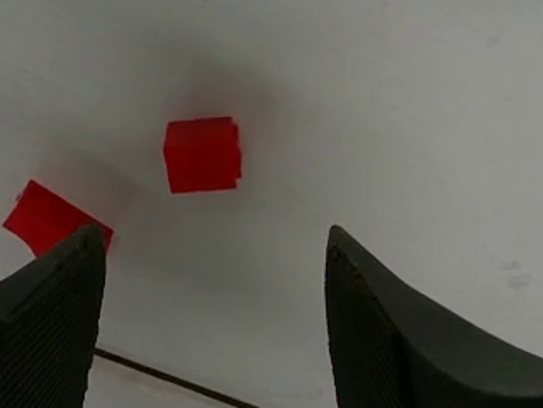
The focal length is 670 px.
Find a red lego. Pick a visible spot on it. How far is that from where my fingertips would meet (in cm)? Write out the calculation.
Where the fingertips would meet: pixel (213, 242), depth ≈ 14.9 cm
Red lego: pixel (201, 148), depth ≈ 18.9 cm
Forward = object depth − fingertip depth = 18.9 − 14.9 = 4.0 cm
Right of the fingertips ≈ -0.5 cm
Down from the fingertips ≈ -2.2 cm
Straight-line distance = √(forward² + right² + down²) = √(4.0² + (-0.5)² + (-2.2)²) = 4.6 cm
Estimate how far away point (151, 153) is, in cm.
20.5
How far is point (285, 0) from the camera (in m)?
0.181
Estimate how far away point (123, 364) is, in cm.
25.0
